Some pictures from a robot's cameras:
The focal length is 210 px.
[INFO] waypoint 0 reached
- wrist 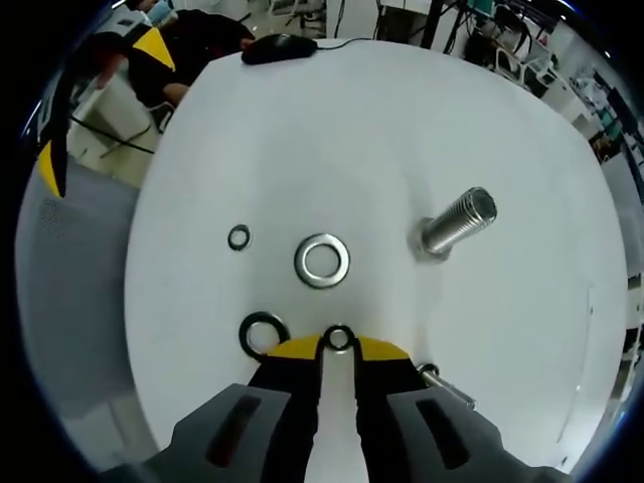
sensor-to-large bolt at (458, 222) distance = 87mm
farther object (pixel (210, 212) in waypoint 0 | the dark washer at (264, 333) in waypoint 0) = pixel (210, 212) in waypoint 0
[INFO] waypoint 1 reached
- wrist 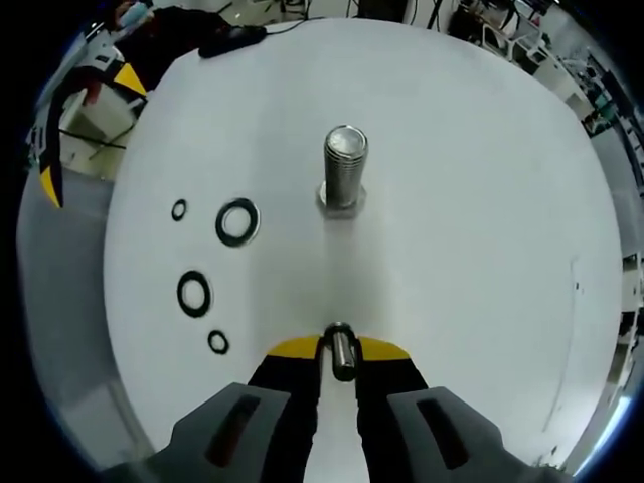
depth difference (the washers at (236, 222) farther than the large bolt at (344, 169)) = 53mm
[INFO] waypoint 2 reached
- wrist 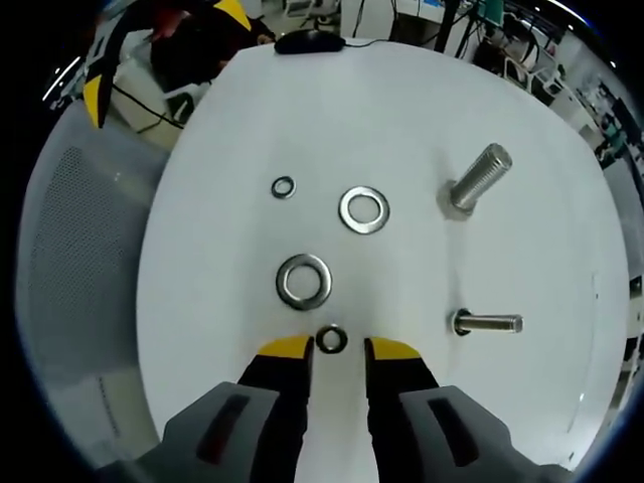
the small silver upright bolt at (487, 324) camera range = 86mm
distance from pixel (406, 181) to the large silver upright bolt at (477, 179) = 57mm
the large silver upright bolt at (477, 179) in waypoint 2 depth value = 103mm
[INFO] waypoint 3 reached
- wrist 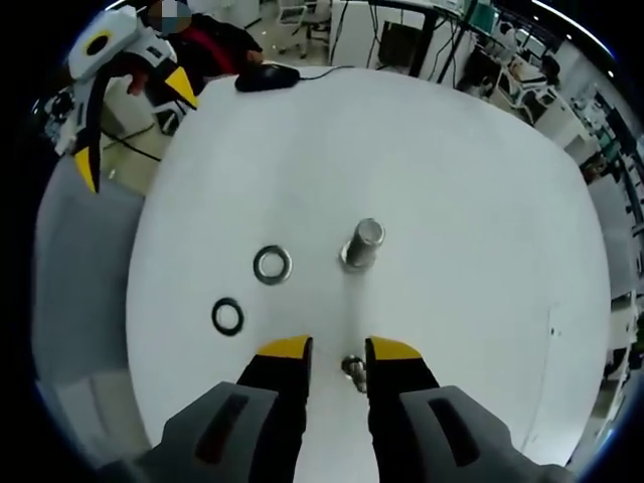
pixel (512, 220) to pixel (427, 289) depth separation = 28mm
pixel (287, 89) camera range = 261mm
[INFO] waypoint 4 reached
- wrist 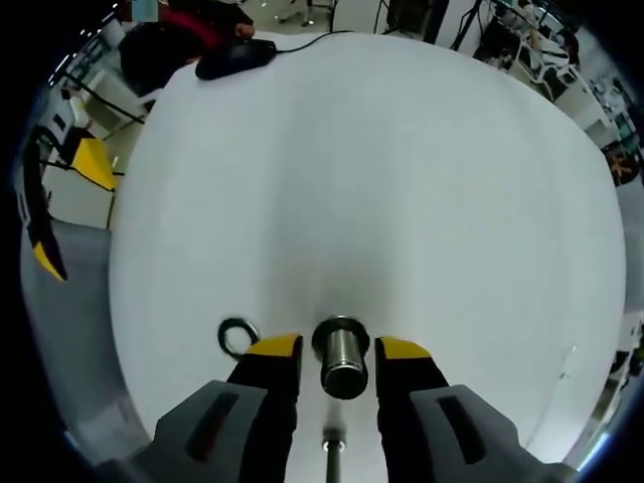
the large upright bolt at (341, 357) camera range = 82mm
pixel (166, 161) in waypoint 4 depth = 159mm
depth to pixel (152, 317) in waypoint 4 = 139mm
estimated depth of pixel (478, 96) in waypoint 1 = 168mm
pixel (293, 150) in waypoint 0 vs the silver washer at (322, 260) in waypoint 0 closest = the silver washer at (322, 260) in waypoint 0
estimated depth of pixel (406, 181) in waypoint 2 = 150mm
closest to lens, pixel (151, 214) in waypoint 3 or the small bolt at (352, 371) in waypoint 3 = the small bolt at (352, 371) in waypoint 3
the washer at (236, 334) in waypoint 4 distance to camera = 135mm
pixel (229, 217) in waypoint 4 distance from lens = 147mm
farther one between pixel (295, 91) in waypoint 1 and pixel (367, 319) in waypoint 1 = pixel (295, 91) in waypoint 1
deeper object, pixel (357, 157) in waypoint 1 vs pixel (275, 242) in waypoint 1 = pixel (275, 242) in waypoint 1
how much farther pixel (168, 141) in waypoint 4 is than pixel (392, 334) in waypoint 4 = 32mm
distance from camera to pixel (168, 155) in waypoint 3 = 223mm
